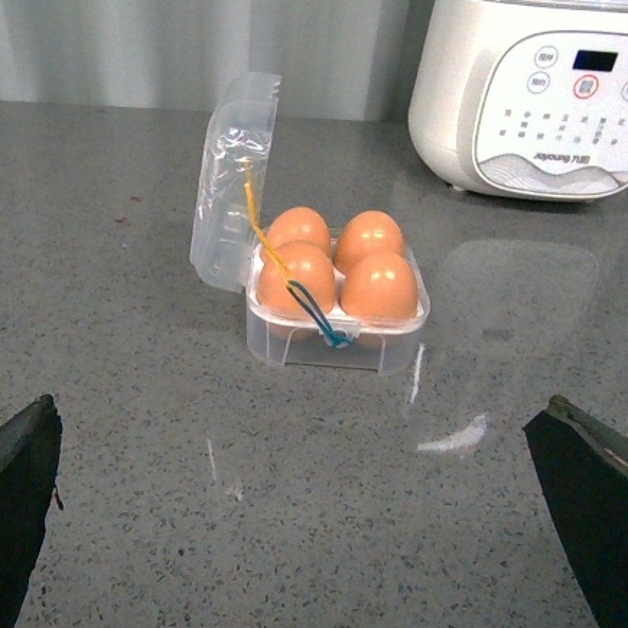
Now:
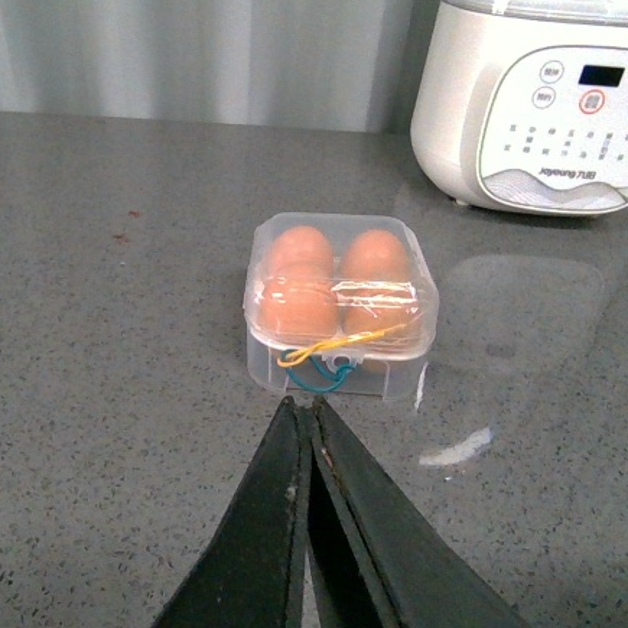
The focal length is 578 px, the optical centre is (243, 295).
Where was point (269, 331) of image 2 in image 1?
[267, 306]
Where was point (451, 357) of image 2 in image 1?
[445, 334]
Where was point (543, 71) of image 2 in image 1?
[538, 56]
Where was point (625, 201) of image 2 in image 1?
[619, 185]
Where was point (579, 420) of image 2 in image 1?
[570, 393]
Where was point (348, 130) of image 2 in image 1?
[347, 119]
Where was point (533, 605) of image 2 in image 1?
[520, 562]
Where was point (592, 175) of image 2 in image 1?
[586, 159]
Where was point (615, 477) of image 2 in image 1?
hidden
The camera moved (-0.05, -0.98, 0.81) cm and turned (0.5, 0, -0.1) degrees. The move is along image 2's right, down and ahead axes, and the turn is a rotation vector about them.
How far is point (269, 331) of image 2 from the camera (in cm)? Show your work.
Match in image 1: (267, 306)
Lens distortion: small
Corrected for the turn = (267, 306) rotated by (-0.5, 0, 0.1) degrees = (267, 311)
Parallax in y = 311 − 331 = -20 px
Pixels from centre = 311 − 295 = 16 px
Depth = (focal length × move down − pixels from centre × move ahead) ÷ parallax = (578 × (-0.98) − 16 × 0.81) ÷ (-20) = (-566.44 − 12.96) ÷ (-20) = -579.4 ÷ (-20) = 29.0 cm
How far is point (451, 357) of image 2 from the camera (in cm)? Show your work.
Match in image 1: (445, 334)
Lens distortion: small
Corrected for the turn = (445, 334) rotated by (-0.5, 0, 0.1) degrees = (445, 339)
Parallax in y = 339 − 357 = -18 px
Pixels from centre = 339 − 295 = 44 px
Depth = (focal length × move down − pixels from centre × move ahead) ÷ parallax = (578 × (-0.98) − 44 × 0.81) ÷ (-18) = (-566.44 − 35.64) ÷ (-18) = -602.08 ÷ (-18) = 33.4 cm
